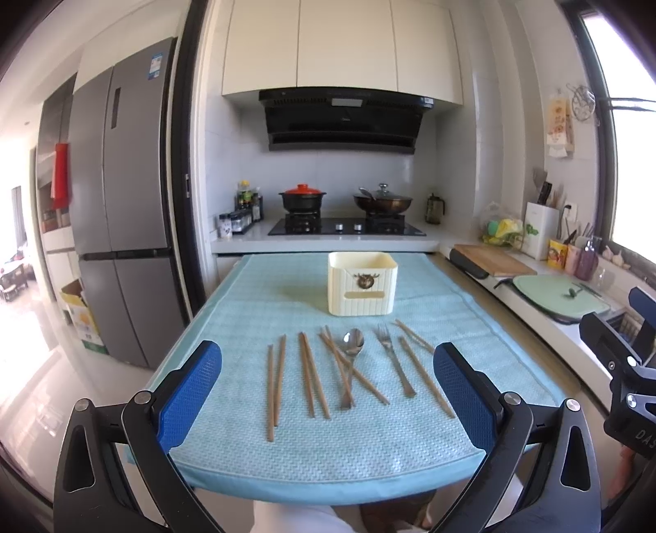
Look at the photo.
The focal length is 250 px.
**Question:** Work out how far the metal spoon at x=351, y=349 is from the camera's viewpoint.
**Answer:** 474 mm

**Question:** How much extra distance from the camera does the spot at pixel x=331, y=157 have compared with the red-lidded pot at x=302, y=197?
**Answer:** 243 mm

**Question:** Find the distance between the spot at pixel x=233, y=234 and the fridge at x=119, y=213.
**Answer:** 621 mm

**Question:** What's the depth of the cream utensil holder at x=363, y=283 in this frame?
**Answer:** 574 mm

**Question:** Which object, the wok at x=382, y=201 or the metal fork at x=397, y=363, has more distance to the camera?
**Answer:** the wok

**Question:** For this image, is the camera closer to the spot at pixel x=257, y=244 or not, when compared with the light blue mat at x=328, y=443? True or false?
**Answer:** false

